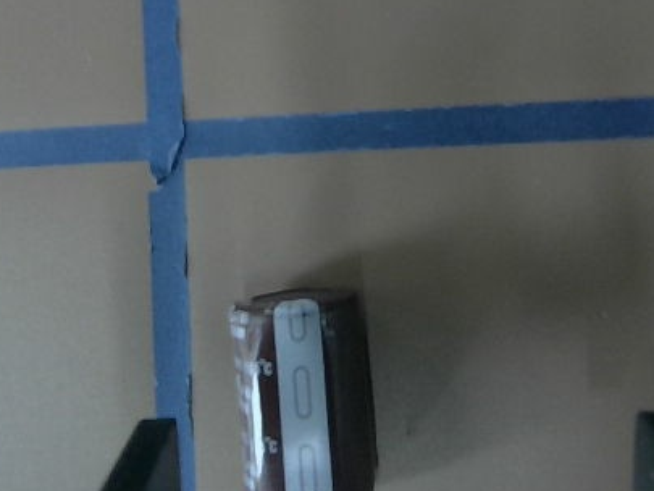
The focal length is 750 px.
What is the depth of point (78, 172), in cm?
19.6
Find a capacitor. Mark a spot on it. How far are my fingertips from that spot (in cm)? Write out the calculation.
Where the fingertips would meet: at (399, 434), depth ~ 16.0 cm
Capacitor: at (299, 339), depth ~ 15.7 cm
Forward = object depth - fingertip depth = 15.7 - 16.0 = -0.3 cm
Right of the fingertips ~ -2.1 cm
Down from the fingertips ~ -2.1 cm
Straight-line distance = sqrt(forward**2 + right**2 + down**2) = sqrt((-0.3)**2 + (-2.1)**2 + (-2.1)**2) = 3.0 cm
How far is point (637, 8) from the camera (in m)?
0.179
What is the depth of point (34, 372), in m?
0.196
